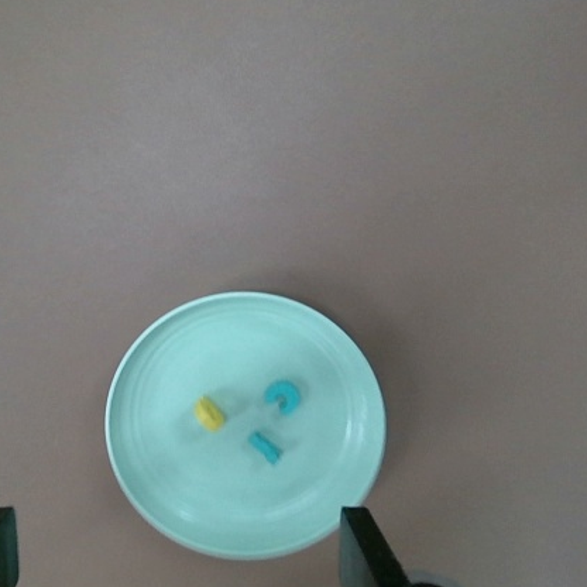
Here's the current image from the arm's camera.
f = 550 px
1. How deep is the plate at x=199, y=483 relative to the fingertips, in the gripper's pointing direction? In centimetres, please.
24.4 cm
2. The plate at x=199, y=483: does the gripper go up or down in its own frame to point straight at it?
Down
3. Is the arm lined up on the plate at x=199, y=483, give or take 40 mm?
No
